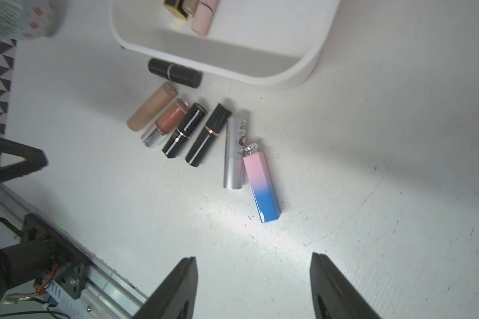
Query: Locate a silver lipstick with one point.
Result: (233, 157)
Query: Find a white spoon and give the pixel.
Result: can't see any white spoon
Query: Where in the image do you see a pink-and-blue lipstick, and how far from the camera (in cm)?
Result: (261, 190), 21 centimetres
